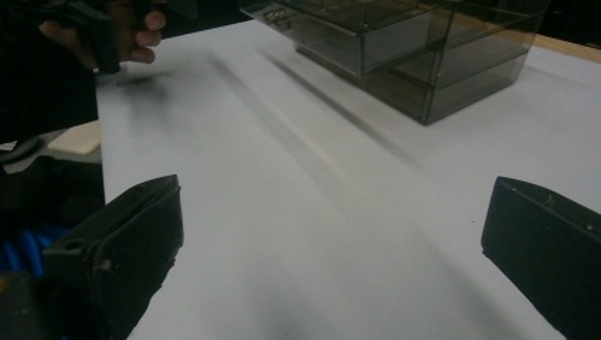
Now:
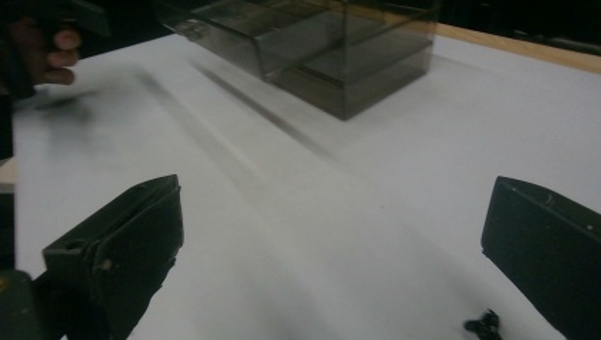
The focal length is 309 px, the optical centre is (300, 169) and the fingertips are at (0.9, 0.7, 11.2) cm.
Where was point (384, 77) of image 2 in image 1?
[472, 84]
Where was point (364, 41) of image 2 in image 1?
[464, 45]
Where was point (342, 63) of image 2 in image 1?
[437, 65]
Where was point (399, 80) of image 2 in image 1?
[485, 88]
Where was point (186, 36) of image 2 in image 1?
[276, 25]
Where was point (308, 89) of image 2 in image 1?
[387, 90]
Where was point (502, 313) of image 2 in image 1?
out of view
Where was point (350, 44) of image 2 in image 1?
[449, 46]
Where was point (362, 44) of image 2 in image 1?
[460, 47]
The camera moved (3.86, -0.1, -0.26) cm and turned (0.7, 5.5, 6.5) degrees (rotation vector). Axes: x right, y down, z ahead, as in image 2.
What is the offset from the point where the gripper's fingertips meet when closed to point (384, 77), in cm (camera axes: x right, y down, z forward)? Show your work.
Match in image 1: (472, 84)
Lens distortion: small
Without the rotation = (472, 84) rotated by (-0.7, -5.5, -6.5) degrees = (425, 75)
Disparity in x = 425 − 384 = 41 px
Pixels from centre = 425 − 300 = 125 px
Depth = (focal length × move right − pixels from centre × move ahead) / disparity = (309 × 3.86 − 125 × (-0.26)) / 41 = (1192.74 − (-32.5)) / 41 = 1225.24 / 41 = 29.9 cm
Right of the camera ≈ 8.2 cm
Down from the camera ≈ -9.0 cm
From the fingertips = (right, down, depth) − fingertips = (8.2, -9.0, 29.9) − (0.9, 0.7, 11.2) = (7.3, -9.7, 18.7) cm
Would the fingertips close on that exact spot? no
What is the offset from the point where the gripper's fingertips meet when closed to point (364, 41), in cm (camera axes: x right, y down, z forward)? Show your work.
Match in image 1: (464, 45)
Lens distortion: small
Without the rotation = (464, 45) rotated by (-0.7, -5.5, -6.5) degrees = (413, 39)
Disparity in x = 413 − 364 = 49 px
Pixels from centre = 413 − 300 = 113 px
Depth = (focal length × move right − pixels from centre × move ahead) / disparity = (309 × 3.86 − 113 × (-0.26)) / 49 = (1192.74 − (-29.38)) / 49 = 1222.12 / 49 = 24.9 cm
Right of the camera ≈ 5.3 cm
Down from the camera ≈ -10.4 cm
From the fingertips = (right, down, depth) − fingertips = (5.3, -10.4, 24.9) − (0.9, 0.7, 11.2) = (4.4, -11.1, 13.7) cm
Would the fingertips close on that exact spot? no
